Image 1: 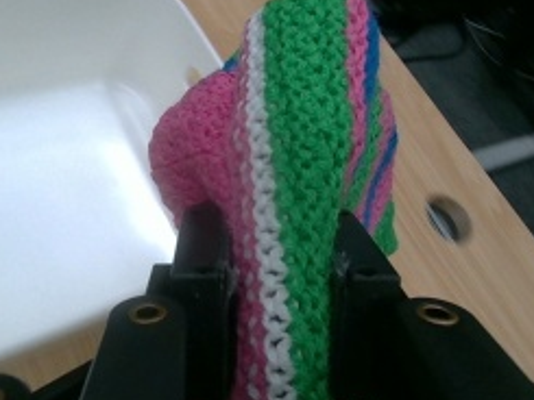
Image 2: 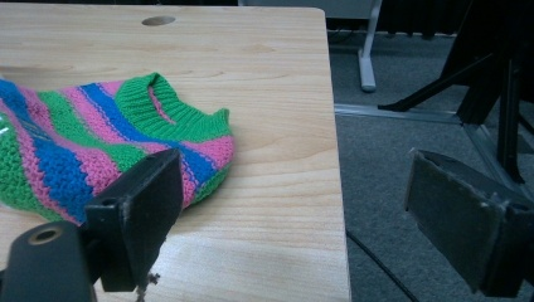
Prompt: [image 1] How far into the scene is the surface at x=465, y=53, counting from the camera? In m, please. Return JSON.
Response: {"estimate_m": 1.883}

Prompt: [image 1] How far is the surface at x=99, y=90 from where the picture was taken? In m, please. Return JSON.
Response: {"estimate_m": 0.362}

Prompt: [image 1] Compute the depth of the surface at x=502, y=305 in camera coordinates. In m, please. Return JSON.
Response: {"estimate_m": 0.425}

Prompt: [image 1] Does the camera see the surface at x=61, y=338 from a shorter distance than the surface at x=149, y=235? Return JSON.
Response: {"estimate": true}

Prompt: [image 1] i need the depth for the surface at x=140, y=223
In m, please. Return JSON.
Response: {"estimate_m": 0.323}

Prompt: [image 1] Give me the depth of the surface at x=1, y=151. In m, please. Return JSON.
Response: {"estimate_m": 0.306}

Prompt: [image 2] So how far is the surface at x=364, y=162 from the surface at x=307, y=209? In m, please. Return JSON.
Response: {"estimate_m": 1.013}

